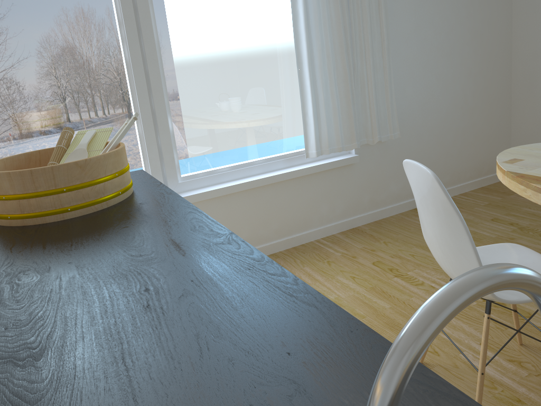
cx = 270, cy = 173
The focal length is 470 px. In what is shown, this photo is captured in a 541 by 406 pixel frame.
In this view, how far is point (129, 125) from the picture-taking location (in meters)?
1.43

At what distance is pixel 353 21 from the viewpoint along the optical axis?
307 cm

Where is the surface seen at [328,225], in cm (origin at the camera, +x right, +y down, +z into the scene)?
(42, 38, 335)

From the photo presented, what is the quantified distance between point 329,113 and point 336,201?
25.9 inches

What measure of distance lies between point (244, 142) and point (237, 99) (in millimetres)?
280

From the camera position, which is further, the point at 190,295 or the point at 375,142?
the point at 375,142

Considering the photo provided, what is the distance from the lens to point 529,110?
3931 mm

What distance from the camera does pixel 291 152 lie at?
322cm

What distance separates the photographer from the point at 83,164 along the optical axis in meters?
1.16

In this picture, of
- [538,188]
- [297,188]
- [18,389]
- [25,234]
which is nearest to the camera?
[18,389]

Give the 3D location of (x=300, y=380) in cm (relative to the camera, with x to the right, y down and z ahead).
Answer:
(3, 22, 49)

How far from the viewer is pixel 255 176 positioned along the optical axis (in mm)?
3060

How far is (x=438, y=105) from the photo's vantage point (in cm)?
366

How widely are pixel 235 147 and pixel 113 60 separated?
0.90 m

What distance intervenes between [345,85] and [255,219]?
1062 mm

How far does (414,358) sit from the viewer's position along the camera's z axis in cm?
21

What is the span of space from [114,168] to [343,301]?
161 centimetres

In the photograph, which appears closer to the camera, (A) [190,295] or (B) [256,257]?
(A) [190,295]

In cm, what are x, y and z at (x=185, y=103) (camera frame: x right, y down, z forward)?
(-51, -42, 283)

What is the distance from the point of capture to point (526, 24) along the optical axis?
3793 mm

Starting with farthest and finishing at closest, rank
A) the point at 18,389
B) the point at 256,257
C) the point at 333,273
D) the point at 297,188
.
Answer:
the point at 297,188, the point at 333,273, the point at 256,257, the point at 18,389

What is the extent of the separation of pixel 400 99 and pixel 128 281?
3.05m

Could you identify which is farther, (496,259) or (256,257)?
(496,259)
